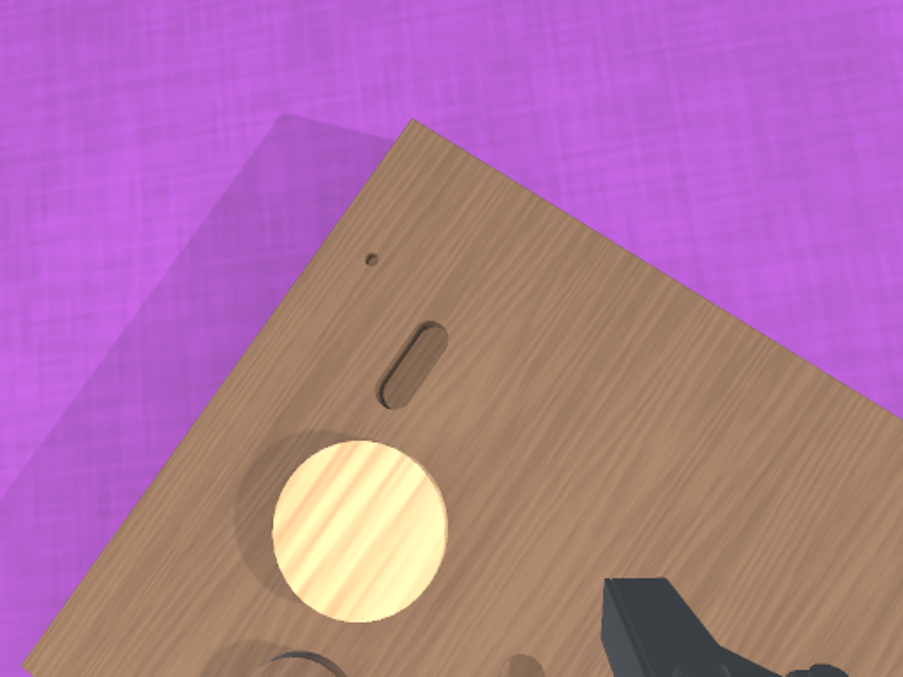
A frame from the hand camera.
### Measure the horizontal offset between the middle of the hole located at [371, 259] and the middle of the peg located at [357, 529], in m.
0.083 m

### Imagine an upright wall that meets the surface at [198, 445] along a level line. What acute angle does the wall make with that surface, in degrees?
90 deg

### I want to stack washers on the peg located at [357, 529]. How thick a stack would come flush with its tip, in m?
0.007 m

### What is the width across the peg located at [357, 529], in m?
0.051 m

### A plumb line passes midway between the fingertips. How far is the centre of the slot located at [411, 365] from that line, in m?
0.051 m

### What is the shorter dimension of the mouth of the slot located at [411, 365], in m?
0.012 m

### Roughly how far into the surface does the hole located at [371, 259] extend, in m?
0.005 m

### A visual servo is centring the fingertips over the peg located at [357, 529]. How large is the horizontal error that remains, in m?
0.013 m

